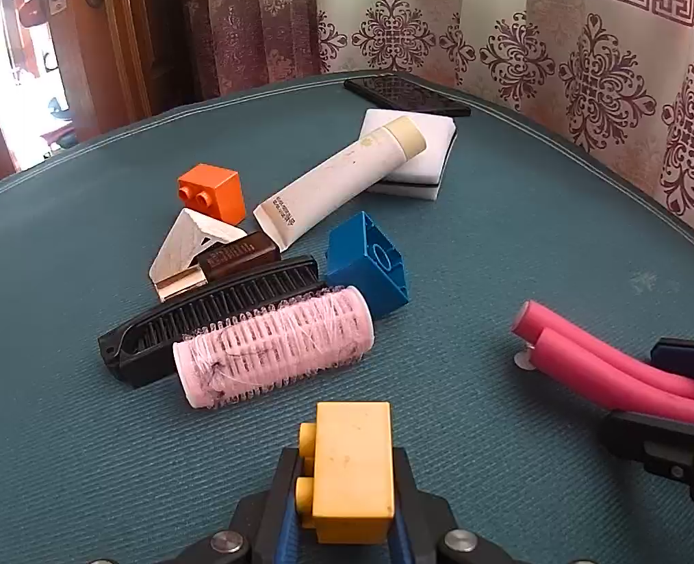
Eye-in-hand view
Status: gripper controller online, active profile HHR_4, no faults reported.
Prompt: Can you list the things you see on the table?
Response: I can see orange, blue and yellow toy bricks, a pink hair roller, a black comb or brush, a white tube, a white sponge-like block, a white triangular piece, a small dark brown item and a flat black phone-like object.

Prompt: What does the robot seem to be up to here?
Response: It seems to be picking up or moving a toy block with its gripper, near a cluster of small objects on a table.

Prompt: In this picture, how far from the camera is the pink hair roller seen at (x=274, y=345)? Answer in a sentence.
Response: Its depth is about 14.0 cm.

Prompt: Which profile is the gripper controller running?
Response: The gripper controller is running profile HHR_4.

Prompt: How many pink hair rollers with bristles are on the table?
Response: There is one pink bristled hair roller.

Prompt: Depth reading at the white sponge seen at (x=417, y=159)? Answer in a sentence.
Response: It's roughly 22.9 cm from the lens.

Prompt: is the camera less than 4 cm away from the yellow brick seen at (x=352, y=472)
Write 1 for yes and 0 for no.
Response: 0

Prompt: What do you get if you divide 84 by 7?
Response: 12

